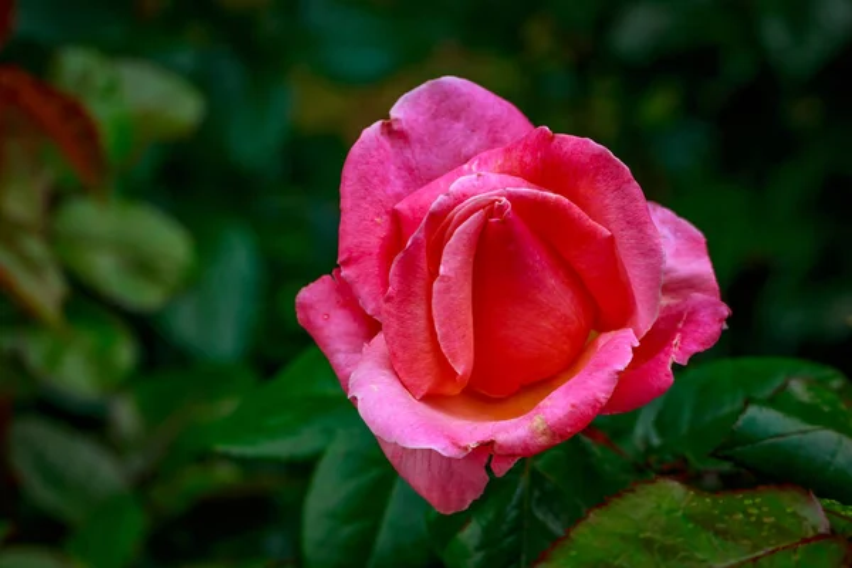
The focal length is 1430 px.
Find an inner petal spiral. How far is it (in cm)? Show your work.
Location: (523, 307)
Edges: (507, 202), (527, 384)
Span in the image = sqrt((527 - 507)^2 + (384 - 202)^2) = 183 px
Real span: about 3.7 cm
Depth = focal length * real span / span in the image = 1430 * 3.7 / 183 = 28.9 cm
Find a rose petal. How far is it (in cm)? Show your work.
Location: (489, 415)
Edges: (361, 415), (611, 392)
Span in the image = sqrt((611 - 361)^2 + (415 - 392)^2) = 251 px
Real span: about 4.7 cm
Depth = focal length * real span / span in the image = 1430 * 4.7 / 251 = 26.8 cm
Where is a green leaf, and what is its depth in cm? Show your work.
Location: (719, 401)
Edges: (638, 440), (828, 367)
Span in the image = sqrt((828 - 638)^2 + (440 - 367)^2) = 204 px
Real span: about 4.9 cm
Depth = focal length * real span / span in the image = 1430 * 4.9 / 204 = 34.3 cm
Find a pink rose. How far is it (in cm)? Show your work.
Location: (500, 290)
Edges: (342, 243), (709, 345)
Span in the image = sqrt((709 - 342)^2 + (345 - 243)^2) = 381 px
Real span: about 7.6 cm
Depth = focal length * real span / span in the image = 1430 * 7.6 / 381 = 28.5 cm
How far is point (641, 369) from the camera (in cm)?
27.9
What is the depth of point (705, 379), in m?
0.350
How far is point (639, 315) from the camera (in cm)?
28.5
